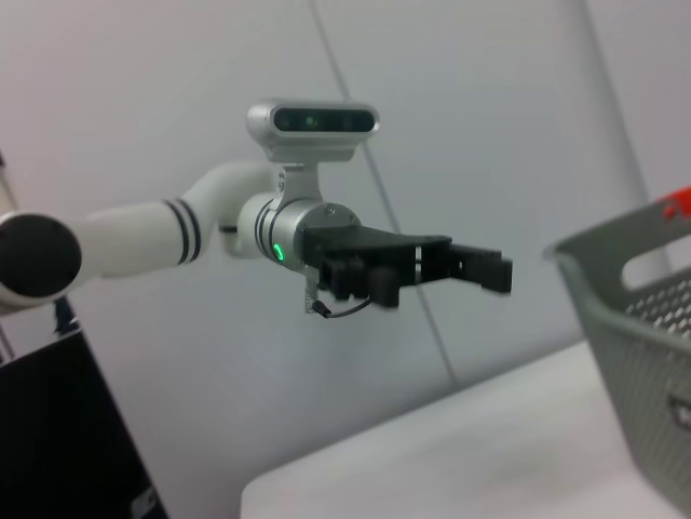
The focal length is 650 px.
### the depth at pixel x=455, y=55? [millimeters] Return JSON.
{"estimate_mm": 779}

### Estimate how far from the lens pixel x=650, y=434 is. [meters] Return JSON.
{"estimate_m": 0.452}

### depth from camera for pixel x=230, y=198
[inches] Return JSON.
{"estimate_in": 23.0}

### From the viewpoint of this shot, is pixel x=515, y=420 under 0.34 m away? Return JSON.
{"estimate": false}

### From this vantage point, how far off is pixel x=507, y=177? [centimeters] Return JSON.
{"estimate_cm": 80.9}

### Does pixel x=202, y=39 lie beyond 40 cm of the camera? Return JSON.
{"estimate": true}

